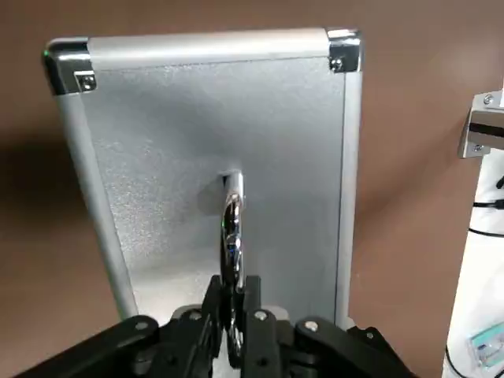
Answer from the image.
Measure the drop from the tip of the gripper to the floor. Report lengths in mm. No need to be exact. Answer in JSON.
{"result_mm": 189}
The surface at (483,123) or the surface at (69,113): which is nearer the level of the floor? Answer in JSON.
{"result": "surface at (483,123)"}
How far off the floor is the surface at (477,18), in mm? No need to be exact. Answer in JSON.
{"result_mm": 0}
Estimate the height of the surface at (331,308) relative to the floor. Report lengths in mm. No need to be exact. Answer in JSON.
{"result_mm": 160}
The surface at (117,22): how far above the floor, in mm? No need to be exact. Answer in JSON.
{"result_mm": 0}
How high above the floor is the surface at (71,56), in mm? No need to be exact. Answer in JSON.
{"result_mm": 156}
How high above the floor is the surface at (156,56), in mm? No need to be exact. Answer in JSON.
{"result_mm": 155}
